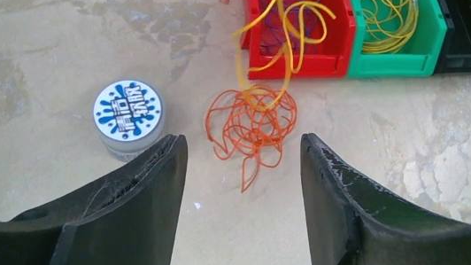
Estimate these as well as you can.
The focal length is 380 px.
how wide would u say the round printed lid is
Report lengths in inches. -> 2.3
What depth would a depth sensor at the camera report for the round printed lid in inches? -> 13.5
